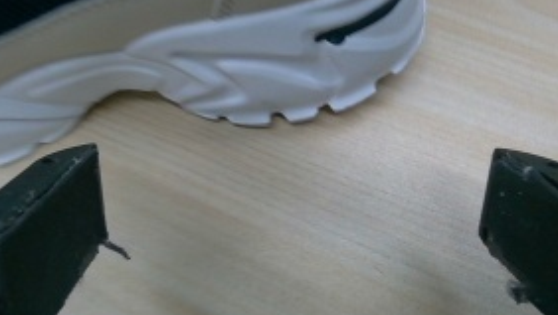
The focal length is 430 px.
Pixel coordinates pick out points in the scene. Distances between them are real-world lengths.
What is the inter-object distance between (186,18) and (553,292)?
0.093 meters

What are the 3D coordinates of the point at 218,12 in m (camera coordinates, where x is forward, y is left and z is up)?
(0.103, 0.015, 0.035)

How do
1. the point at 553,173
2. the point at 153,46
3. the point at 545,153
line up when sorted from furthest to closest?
the point at 545,153 → the point at 153,46 → the point at 553,173

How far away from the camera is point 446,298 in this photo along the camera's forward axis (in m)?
0.112

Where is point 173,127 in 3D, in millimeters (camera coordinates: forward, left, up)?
(136, 34, 10)

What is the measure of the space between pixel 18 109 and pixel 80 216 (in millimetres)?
62

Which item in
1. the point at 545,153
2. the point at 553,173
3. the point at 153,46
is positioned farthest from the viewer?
the point at 545,153

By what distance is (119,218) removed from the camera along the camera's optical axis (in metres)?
0.122

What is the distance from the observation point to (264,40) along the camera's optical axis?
4.33 inches

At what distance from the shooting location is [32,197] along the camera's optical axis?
2.58 inches

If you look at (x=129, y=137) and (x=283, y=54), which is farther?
(x=129, y=137)

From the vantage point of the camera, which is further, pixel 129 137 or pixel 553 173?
pixel 129 137

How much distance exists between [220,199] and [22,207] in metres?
0.066

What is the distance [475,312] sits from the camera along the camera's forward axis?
111 millimetres

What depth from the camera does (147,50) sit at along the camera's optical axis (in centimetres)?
11.1

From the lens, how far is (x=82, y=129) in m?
0.136

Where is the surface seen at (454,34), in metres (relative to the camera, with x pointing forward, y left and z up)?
(0.152, -0.061, 0.043)

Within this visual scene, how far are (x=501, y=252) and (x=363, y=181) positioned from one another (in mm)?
46

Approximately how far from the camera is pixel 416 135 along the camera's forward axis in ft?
0.439

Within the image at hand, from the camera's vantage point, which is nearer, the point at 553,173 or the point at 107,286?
the point at 553,173

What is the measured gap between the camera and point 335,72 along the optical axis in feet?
0.397

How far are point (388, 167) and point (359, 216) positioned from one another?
18 millimetres

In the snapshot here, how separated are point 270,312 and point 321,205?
0.032 meters
